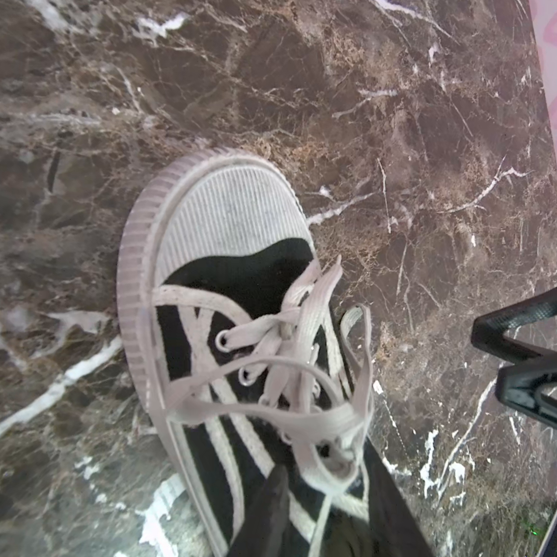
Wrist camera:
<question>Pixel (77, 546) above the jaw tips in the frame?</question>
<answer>No.</answer>
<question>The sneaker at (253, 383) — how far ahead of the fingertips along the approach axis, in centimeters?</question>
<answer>Looks like 4.7 cm.</answer>
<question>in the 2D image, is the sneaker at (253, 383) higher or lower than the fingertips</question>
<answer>The sneaker at (253, 383) is higher in the 2D image.</answer>
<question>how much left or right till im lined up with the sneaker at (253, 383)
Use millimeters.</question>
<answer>Roughly 29 mm left for the sneaker at (253, 383).</answer>
